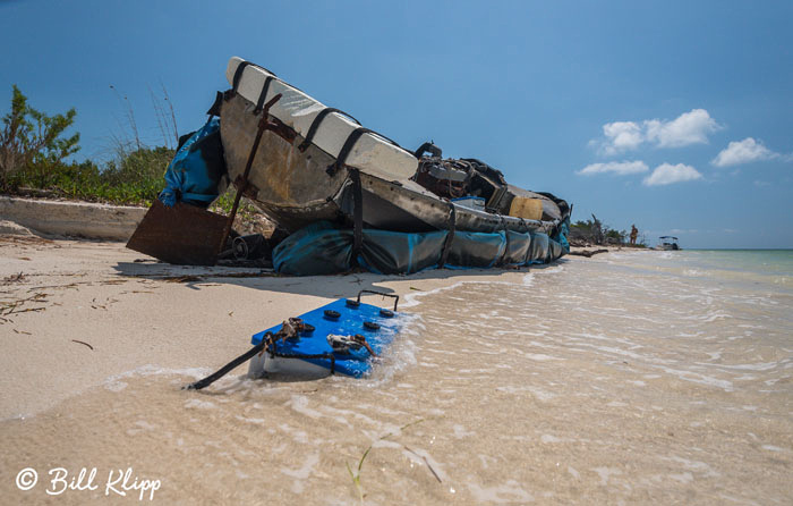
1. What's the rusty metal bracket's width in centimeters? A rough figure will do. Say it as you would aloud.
five centimetres
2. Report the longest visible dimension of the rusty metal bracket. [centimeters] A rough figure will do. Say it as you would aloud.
one hundred fifty-three centimetres
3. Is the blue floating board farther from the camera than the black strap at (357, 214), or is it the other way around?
the black strap
